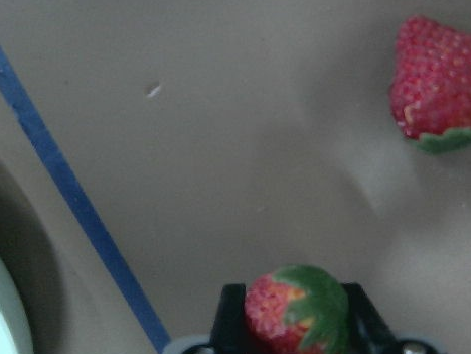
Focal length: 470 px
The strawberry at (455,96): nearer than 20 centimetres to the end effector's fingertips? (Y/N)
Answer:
Y
